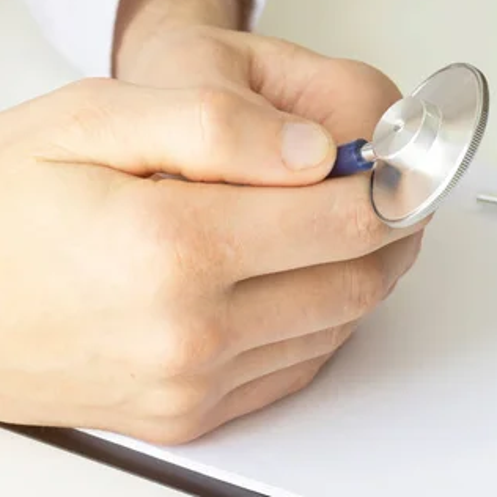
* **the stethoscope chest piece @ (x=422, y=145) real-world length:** 40mm
